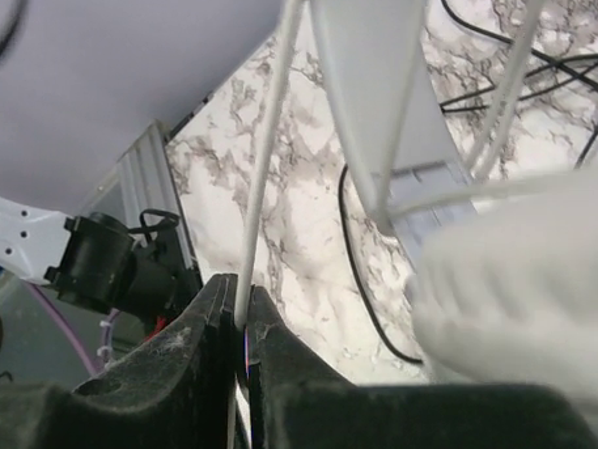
Query: Which object has the greater depth, point <230, 55> or point <537, 98>?
Result: Point <230, 55>
Query: Point <51, 232> is how far from the camera? Answer in cm.
Result: ~43.3 cm
Query: What distance is point <51, 321> from the camera at? Answer in cm.
Result: ~70.6 cm
Query: Find the distance between point <90, 11> and the camera. Answer in cm.
Result: ~59.8 cm
Query: How long would a straight line from point <537, 98> to point <51, 232> be? Answer in cm.
Result: ~40.6 cm
Query: Would you say point <189, 197> is behind point <361, 240>, depth-wise, from the camera's view?
Result: Yes
